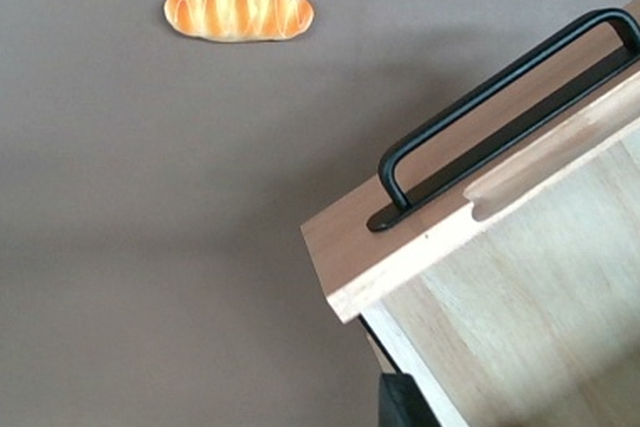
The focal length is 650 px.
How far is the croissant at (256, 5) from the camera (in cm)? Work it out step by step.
Physical span ≈ 13.5 cm
Opposite edges: (165, 5), (311, 5)
Apparent span = 311 - 165 = 146 px
Distance = focal length × physical span / apparent span = 650 × 13.5 / 146 = 60.1 cm
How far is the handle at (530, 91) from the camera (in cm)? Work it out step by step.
Physical span ≈ 16.6 cm
Opposite edges: (386, 190), (635, 21)
Apparent span = √((635 - 386)² + (190 - 21)²) = 301 px
Distance = focal length × physical span / apparent span = 650 × 16.6 / 301 = 35.8 cm
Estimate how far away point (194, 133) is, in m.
0.631
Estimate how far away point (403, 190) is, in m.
0.398
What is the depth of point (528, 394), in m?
0.439
